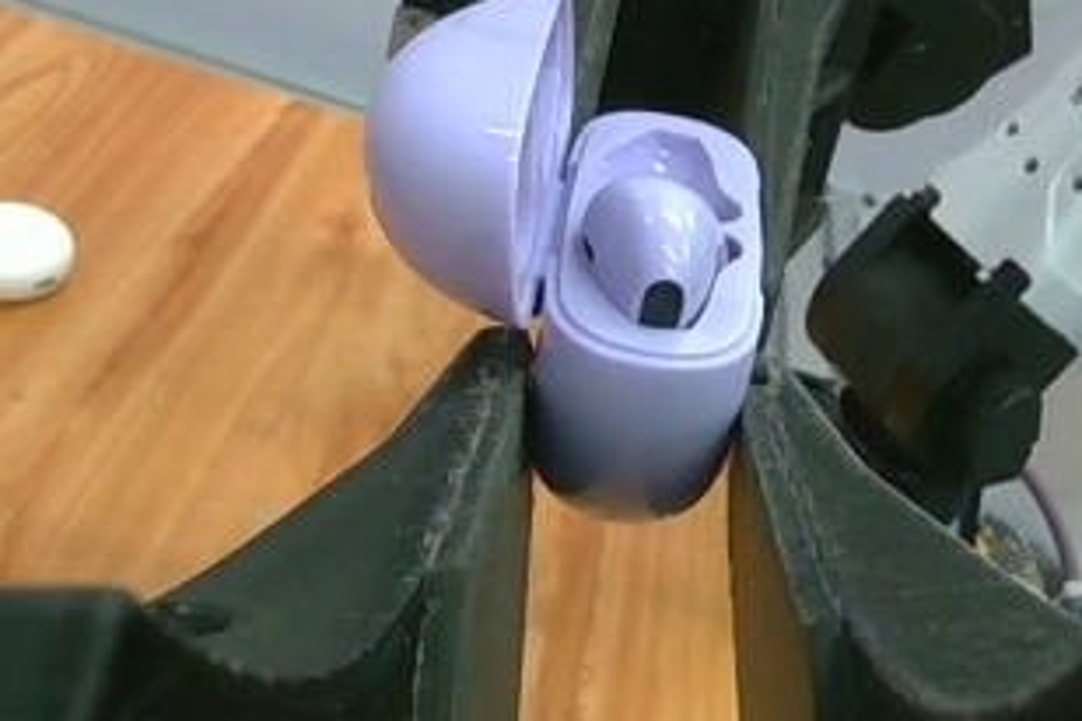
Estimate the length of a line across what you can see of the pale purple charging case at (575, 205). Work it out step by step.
True span ≈ 4.6 cm
Edge pixels: (454, 16), (726, 440)
Span in pixels = √((726 − 454)² + (440 − 16)²) = 504 px
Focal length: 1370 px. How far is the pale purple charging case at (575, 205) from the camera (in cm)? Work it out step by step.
Depth = focal length × true span ÷ span in pixels = 1370 × 4.6 ÷ 504 = 12.5 cm
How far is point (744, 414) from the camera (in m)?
0.12
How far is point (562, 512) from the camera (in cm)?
53.2
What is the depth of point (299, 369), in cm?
55.4
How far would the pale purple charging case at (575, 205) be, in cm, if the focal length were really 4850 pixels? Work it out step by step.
Depth = focal length × true span ÷ span in pixels = 4850 × 4.6 ÷ 504 = 44.3 cm
